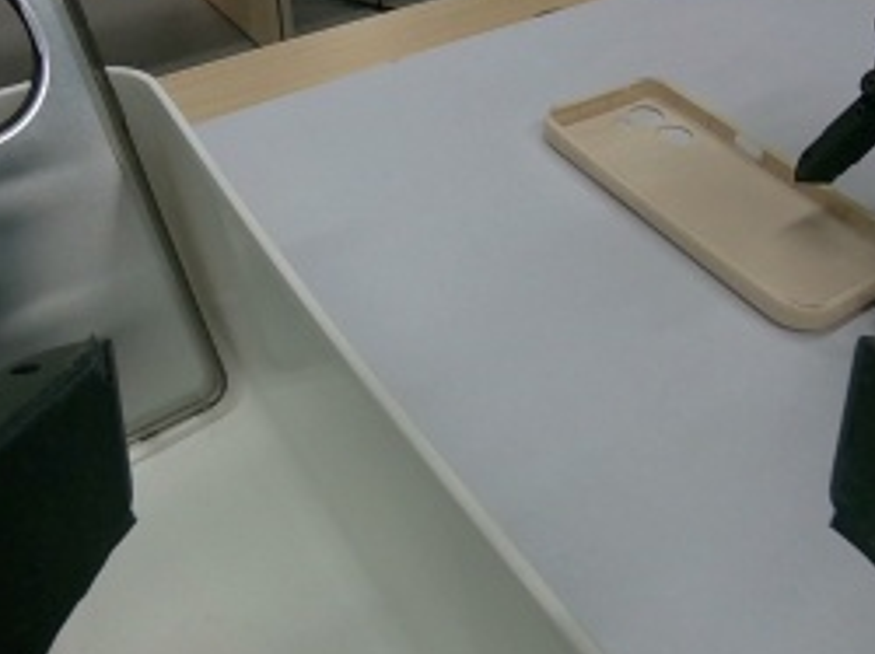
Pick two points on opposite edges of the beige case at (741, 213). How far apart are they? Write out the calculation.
Real size ≈ 17.1 cm
Edges: (572, 105), (873, 298)
Size in pixels = sqrt((873 - 572)^2 + (298 - 105)^2) = 358 px
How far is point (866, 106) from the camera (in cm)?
29.8
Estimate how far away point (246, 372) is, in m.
0.257
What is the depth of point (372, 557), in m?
0.203
